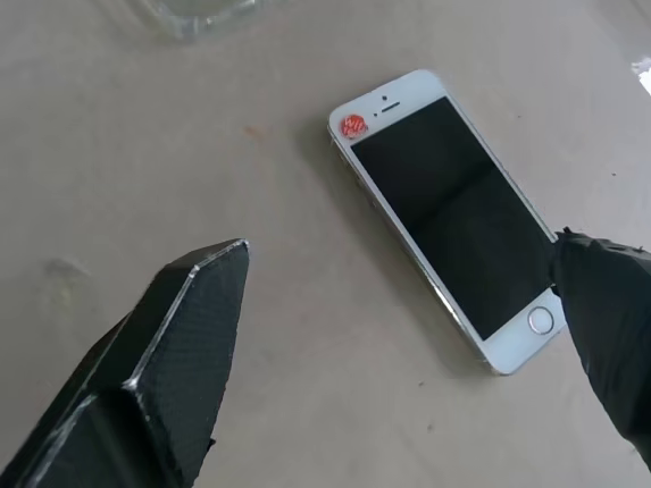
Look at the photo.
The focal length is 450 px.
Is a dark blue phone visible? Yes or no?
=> no
Length of the phone at <449, 210> in centimetres?
=> 12.2cm
